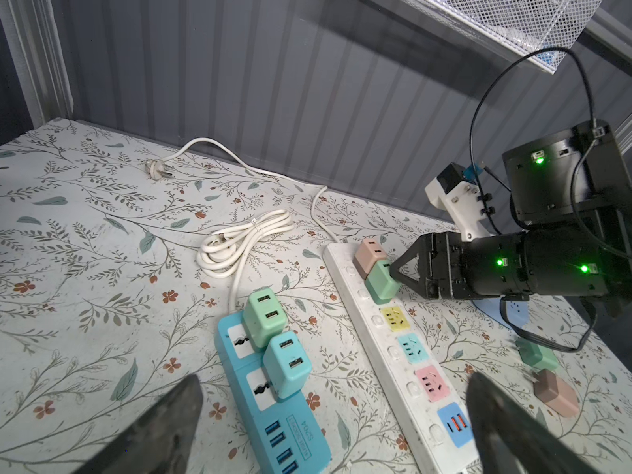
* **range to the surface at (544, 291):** 217 millimetres.
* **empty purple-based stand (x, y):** No empty purple-based stand visible.
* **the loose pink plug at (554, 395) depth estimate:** 355 millimetres.
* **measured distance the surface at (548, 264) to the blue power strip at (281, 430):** 260 millimetres.
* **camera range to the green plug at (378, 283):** 364 millimetres.
